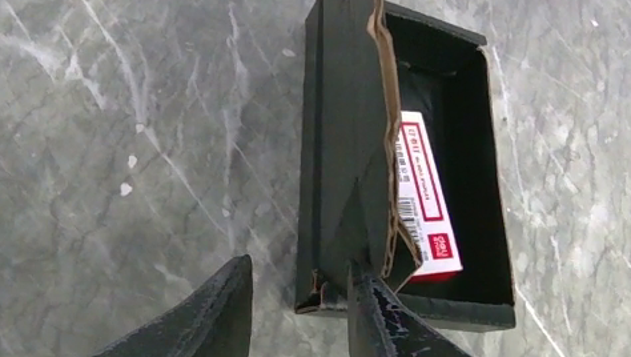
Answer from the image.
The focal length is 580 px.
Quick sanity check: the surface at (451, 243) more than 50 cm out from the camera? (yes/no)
No.
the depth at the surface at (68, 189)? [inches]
That's 7.4 in.
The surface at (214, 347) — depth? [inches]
Its depth is about 3.7 in.
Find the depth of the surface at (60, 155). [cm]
It's 19.2 cm away.
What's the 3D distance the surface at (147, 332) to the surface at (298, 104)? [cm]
I'd say 15.8 cm.
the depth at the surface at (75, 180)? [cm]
Looks like 19.1 cm.
